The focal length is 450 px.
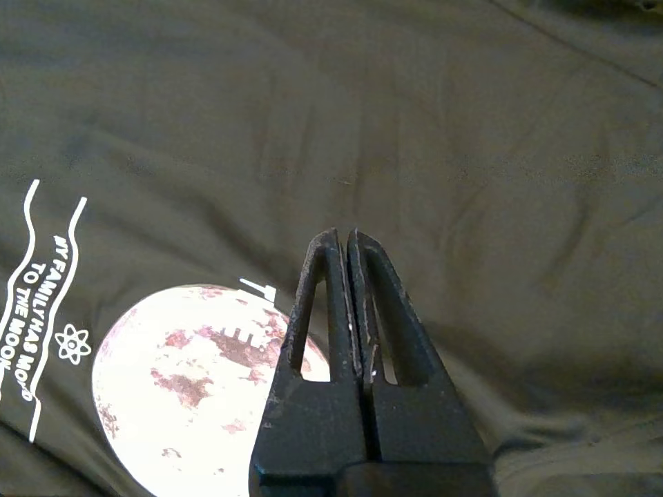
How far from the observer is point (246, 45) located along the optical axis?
21.0 cm

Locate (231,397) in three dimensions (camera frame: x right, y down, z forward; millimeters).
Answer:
(-55, 82, 239)

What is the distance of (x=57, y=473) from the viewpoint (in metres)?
0.258

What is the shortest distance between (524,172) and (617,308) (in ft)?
0.261

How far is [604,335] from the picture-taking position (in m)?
0.221

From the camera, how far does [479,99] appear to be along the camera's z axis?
210 mm

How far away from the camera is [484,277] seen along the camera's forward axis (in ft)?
0.727

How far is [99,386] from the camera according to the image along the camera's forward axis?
0.803 feet

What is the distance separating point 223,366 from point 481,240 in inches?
5.82

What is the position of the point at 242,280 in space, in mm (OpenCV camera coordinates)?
(-47, 17, 227)

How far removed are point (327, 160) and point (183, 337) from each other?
0.398 feet

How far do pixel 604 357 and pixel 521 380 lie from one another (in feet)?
0.134

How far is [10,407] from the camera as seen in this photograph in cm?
24.9

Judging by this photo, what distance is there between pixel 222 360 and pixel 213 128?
122 mm

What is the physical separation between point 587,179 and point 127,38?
23.0 centimetres

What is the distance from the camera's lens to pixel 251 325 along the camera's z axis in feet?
0.758

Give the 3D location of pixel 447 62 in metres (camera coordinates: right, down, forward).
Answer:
(0.053, -0.086, 0.208)

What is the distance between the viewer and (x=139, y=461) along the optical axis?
0.826 ft
